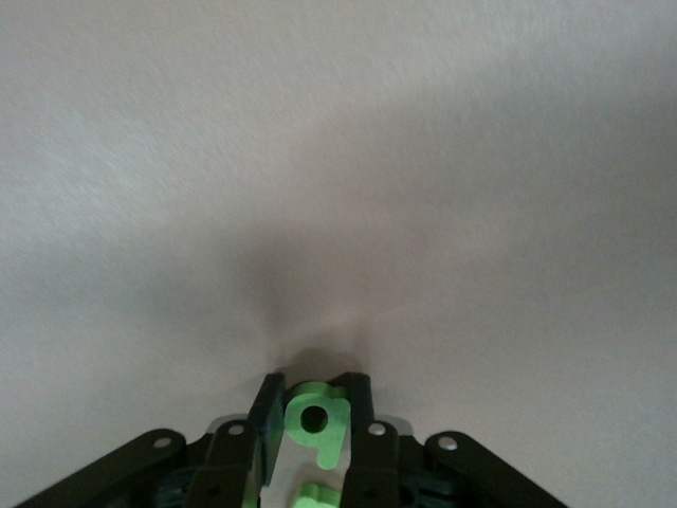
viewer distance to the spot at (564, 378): 156 mm
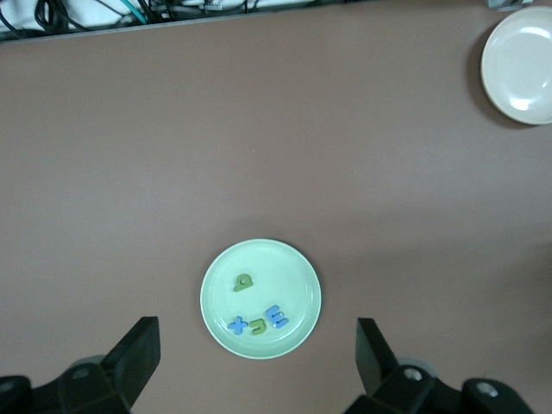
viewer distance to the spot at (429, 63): 593 mm
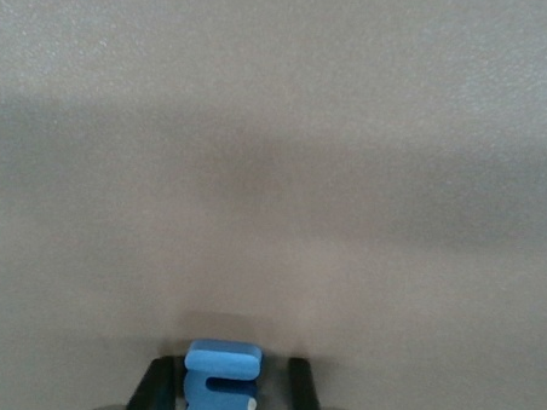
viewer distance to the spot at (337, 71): 135 mm
